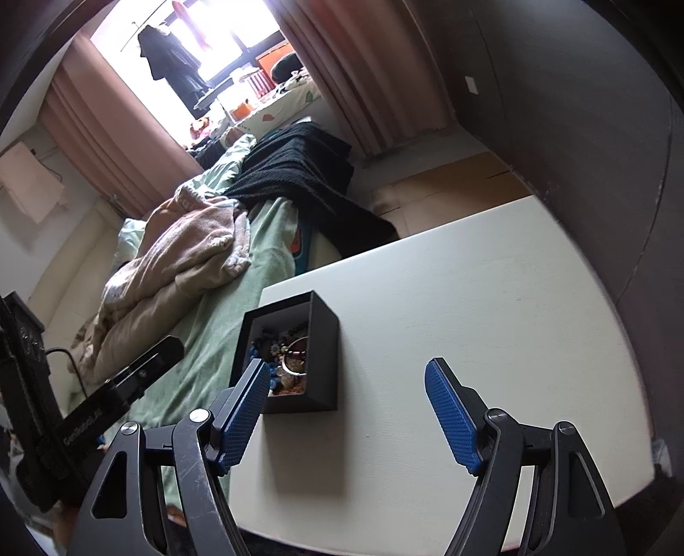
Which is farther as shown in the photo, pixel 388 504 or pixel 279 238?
pixel 279 238

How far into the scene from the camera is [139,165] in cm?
131.4

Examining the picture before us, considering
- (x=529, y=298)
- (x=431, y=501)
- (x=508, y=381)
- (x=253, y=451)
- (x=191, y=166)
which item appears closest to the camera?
(x=431, y=501)

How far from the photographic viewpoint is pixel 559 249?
0.697 feet

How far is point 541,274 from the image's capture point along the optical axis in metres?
0.214

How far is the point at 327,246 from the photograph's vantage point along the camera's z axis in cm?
80.8

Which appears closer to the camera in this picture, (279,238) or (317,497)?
(317,497)

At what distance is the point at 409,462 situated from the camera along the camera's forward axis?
0.606 feet

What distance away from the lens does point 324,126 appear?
1348mm

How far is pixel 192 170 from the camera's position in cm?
146.2

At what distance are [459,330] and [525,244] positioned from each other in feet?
0.422

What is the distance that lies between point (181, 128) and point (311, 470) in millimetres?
2617

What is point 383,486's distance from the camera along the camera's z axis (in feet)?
0.588

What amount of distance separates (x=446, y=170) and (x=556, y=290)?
1.128m

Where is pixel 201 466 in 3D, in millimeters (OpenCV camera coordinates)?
(-39, 47, 53)

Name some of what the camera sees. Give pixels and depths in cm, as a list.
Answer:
- black jewelry box (327, 342): 27.1 cm
- bed (265, 240): 55.4 cm

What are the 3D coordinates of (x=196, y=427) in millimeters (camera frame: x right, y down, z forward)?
(-48, 43, 68)

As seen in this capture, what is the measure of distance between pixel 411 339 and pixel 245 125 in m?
1.713
